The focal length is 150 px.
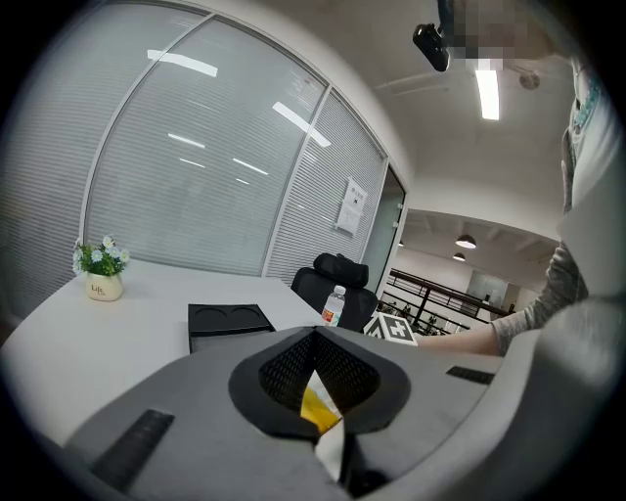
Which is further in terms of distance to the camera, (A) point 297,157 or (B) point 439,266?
(B) point 439,266

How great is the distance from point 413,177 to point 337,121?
6.398ft

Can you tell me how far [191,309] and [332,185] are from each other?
121.4cm

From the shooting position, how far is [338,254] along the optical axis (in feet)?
4.089

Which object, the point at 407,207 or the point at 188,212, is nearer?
the point at 188,212

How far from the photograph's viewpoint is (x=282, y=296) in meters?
0.745

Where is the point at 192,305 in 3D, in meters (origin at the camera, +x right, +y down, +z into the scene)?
(-0.315, 0.140, 0.303)

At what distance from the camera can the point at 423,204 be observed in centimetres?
208.5

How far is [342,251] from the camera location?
1.467 meters

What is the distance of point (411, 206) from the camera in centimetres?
222.7

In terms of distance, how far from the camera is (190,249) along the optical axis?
66.3cm

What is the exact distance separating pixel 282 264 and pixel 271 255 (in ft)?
0.373

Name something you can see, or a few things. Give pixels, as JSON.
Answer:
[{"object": "small potted plant", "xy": [101, 270]}]

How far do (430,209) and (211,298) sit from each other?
9.391 ft

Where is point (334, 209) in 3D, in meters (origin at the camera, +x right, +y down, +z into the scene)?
(0.168, -0.364, 1.250)

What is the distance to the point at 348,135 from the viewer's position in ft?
3.755

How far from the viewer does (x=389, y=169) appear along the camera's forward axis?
5.719 feet

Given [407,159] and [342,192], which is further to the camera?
[407,159]
